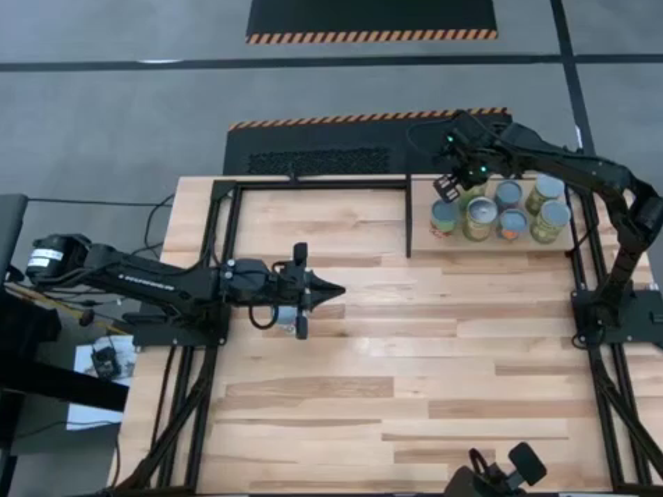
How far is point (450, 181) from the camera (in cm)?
92.3
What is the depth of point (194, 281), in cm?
79.6
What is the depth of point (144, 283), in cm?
76.3
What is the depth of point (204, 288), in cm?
80.1
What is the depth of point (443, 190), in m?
0.919
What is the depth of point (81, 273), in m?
0.710
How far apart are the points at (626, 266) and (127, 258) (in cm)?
87.1
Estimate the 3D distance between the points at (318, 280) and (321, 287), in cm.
1.9
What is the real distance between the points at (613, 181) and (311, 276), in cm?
55.3
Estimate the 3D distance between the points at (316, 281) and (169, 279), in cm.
25.9
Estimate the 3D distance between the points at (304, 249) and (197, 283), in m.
0.202
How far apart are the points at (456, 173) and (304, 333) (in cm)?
44.9
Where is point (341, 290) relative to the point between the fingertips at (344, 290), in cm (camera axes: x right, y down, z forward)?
-0.5, -0.1, -0.8
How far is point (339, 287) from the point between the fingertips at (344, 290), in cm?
1.5
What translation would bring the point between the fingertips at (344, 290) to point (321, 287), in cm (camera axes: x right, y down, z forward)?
-4.6, -0.7, -1.1
